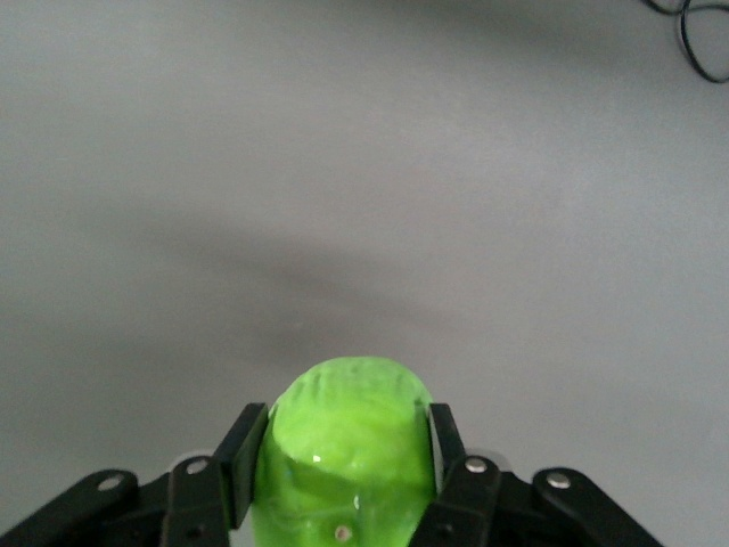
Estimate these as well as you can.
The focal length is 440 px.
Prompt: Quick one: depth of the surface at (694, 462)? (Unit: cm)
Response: 47 cm

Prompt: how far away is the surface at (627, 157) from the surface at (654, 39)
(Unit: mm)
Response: 100 mm

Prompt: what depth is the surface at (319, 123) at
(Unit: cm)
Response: 41 cm

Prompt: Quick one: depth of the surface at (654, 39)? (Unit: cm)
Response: 38 cm

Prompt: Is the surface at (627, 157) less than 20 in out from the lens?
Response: Yes

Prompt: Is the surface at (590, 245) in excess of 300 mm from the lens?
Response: Yes

